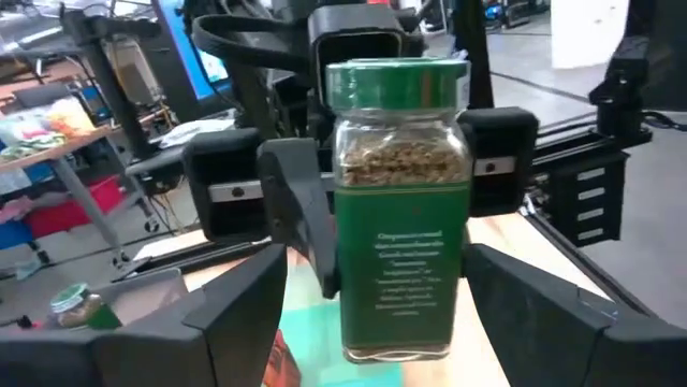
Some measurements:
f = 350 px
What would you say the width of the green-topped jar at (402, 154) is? 4.2 cm
